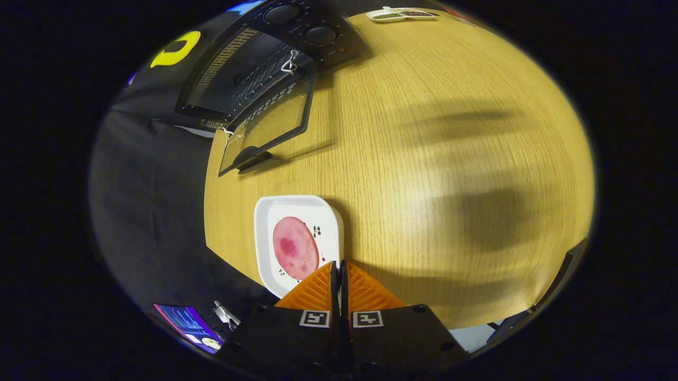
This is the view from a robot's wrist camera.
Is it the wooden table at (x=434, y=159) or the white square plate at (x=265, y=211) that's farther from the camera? The white square plate.
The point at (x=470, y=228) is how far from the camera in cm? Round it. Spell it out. Eleven centimetres.
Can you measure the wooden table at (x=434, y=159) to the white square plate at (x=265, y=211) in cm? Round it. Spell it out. Twenty-one centimetres.
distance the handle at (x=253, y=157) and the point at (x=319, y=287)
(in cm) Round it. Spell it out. Eighteen centimetres.
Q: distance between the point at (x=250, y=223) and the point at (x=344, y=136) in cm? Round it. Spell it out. Twenty-three centimetres.
